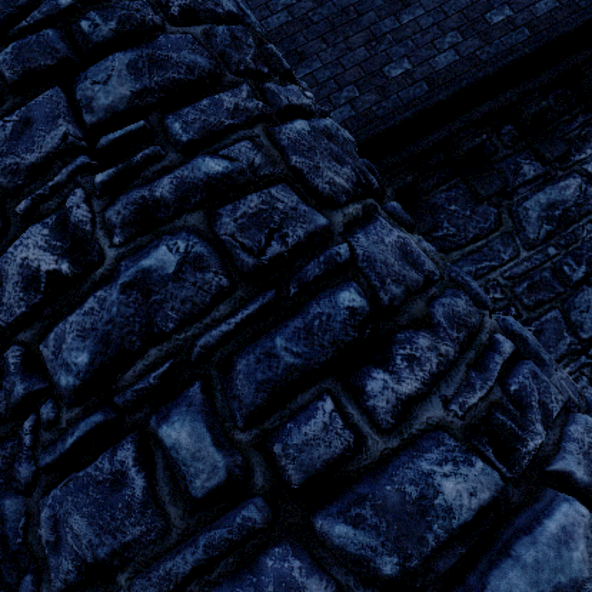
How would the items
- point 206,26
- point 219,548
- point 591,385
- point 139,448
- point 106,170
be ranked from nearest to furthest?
point 219,548 → point 139,448 → point 106,170 → point 206,26 → point 591,385

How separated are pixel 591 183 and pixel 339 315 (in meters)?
5.46

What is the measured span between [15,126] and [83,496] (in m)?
1.98

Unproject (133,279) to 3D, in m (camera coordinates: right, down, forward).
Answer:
(-0.77, -0.08, 2.12)

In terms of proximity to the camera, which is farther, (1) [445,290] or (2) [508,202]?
(2) [508,202]

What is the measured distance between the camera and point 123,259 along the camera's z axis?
2189mm

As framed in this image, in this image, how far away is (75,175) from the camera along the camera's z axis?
2.32 metres

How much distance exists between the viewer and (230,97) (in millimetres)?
2630

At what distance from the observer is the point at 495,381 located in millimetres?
2424

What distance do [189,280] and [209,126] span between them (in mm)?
974

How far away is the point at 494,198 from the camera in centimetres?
590

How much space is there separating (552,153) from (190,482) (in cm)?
593

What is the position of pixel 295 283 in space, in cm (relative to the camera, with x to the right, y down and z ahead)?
(-1, -7, 223)

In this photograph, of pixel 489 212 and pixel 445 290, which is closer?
pixel 445 290

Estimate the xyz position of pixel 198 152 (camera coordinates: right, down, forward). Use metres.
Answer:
(-0.56, -0.81, 2.49)

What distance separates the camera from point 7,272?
2.31m

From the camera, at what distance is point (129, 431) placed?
6.73 ft

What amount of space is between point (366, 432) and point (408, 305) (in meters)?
0.71

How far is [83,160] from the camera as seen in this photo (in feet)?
7.60

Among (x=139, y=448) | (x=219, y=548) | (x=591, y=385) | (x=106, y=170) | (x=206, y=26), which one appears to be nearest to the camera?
(x=219, y=548)

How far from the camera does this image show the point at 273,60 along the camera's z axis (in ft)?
9.89

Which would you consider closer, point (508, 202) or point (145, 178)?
point (145, 178)

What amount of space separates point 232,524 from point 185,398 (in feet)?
1.71
